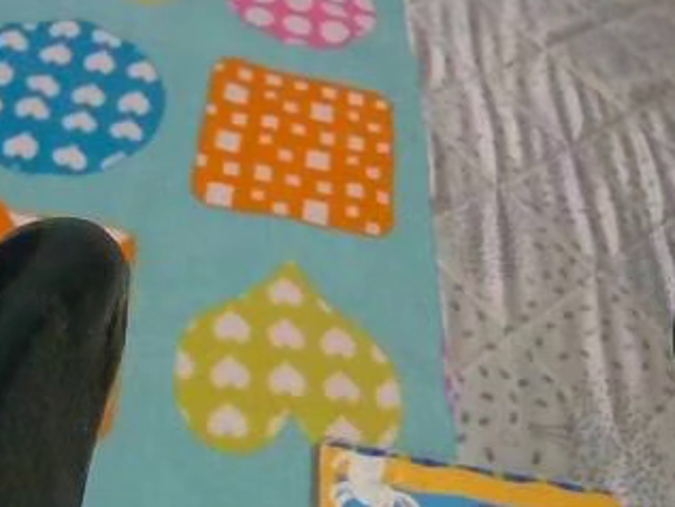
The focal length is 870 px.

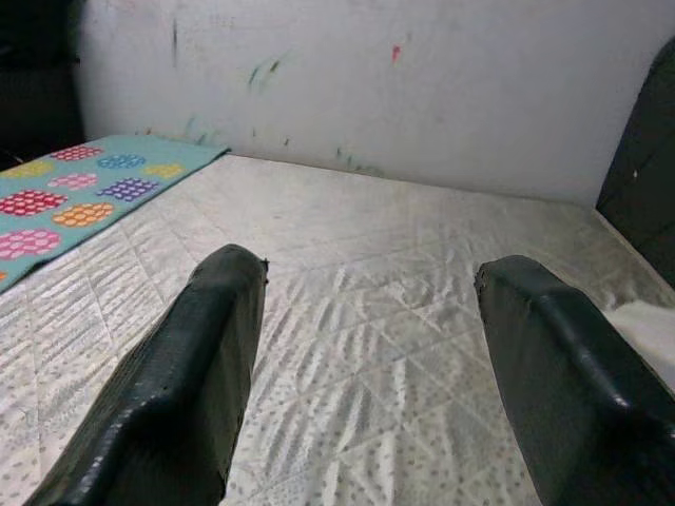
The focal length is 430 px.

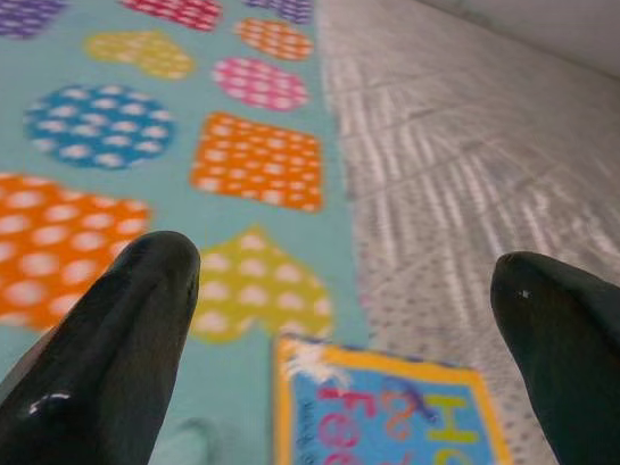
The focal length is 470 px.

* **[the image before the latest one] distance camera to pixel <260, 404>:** 0.563 metres
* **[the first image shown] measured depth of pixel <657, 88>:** 0.784 metres
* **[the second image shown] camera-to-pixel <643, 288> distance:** 0.918 metres
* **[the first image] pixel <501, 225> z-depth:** 0.607 metres
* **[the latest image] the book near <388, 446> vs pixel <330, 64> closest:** the book near <388, 446>
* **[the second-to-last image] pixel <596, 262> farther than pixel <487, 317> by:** 0.911 metres
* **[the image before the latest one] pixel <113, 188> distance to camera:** 1.136 metres
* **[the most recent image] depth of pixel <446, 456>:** 0.320 metres
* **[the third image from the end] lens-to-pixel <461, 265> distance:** 0.570 metres
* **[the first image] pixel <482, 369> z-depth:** 0.525 metres
